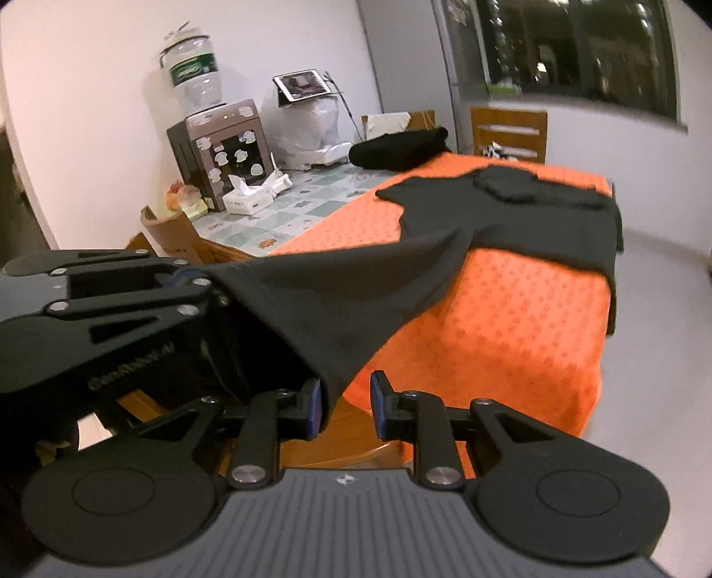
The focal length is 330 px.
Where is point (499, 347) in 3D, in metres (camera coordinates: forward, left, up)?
(0.363, -0.180, -0.057)

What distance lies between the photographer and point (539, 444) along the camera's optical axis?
0.061 meters

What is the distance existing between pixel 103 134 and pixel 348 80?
1.308 m

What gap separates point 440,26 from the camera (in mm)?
1253

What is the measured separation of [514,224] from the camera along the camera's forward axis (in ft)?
1.847

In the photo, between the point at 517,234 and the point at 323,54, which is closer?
the point at 517,234

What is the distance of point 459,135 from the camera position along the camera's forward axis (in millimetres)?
1633

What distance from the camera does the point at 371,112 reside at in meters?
1.774

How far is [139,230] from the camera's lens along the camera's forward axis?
1018mm

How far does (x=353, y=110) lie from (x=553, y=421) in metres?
1.812

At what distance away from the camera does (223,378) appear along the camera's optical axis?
0.414ft

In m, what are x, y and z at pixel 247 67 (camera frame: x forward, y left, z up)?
(1.125, 0.431, 0.994)

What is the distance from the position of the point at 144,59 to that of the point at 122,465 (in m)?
1.355

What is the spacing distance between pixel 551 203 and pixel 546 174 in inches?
9.78

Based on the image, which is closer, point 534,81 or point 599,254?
point 599,254

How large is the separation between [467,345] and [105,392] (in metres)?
0.382

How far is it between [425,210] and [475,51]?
68.33 inches

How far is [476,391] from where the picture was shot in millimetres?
406

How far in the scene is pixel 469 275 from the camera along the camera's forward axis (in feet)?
1.566

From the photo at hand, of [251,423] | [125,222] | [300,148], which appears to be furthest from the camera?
[300,148]

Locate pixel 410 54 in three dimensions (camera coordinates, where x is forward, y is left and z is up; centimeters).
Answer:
(146.3, -35.3, 136.9)

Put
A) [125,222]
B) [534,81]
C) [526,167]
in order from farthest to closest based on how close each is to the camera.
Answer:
[534,81], [125,222], [526,167]

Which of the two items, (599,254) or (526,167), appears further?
(526,167)
